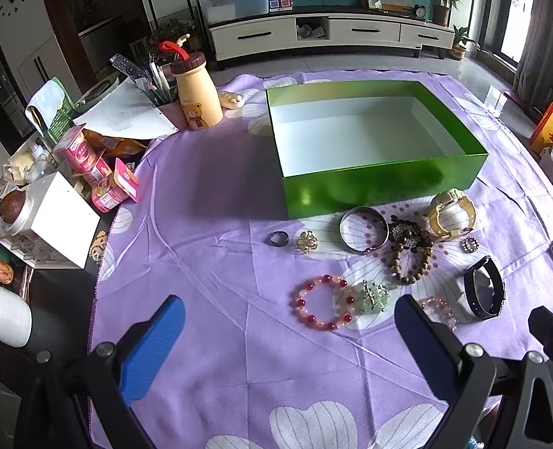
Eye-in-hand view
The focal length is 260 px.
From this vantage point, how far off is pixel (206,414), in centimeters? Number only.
19.1
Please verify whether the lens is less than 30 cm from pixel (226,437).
yes
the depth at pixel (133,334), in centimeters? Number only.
7.5
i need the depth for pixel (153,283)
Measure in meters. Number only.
0.276
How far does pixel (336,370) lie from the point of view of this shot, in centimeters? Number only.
20.4
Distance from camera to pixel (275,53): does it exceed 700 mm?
yes
